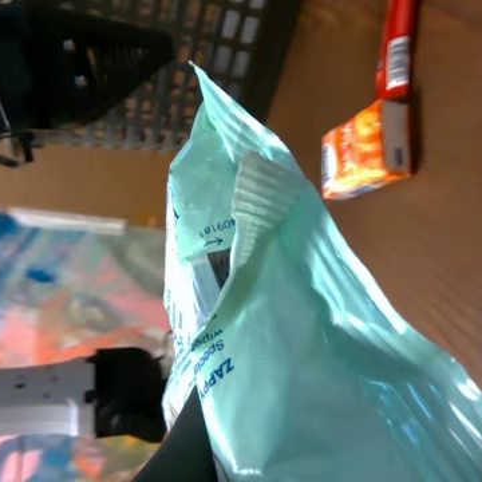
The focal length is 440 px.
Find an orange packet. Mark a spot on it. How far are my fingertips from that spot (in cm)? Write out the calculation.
Where the fingertips would meet: at (252, 398), depth ≈ 9.5 cm
Orange packet: at (366, 146), depth ≈ 29.0 cm
Forward = object depth − fingertip depth = 29.0 − 9.5 = 19.5 cm
Right of the fingertips ≈ 7.6 cm
Down from the fingertips ≈ -9.7 cm
Straight-line distance = √(forward² + right² + down²) = √(19.5² + 7.6² + (-9.7)²) = 23.1 cm
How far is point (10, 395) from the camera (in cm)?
40.8
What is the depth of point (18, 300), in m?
1.001
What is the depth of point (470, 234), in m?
0.241
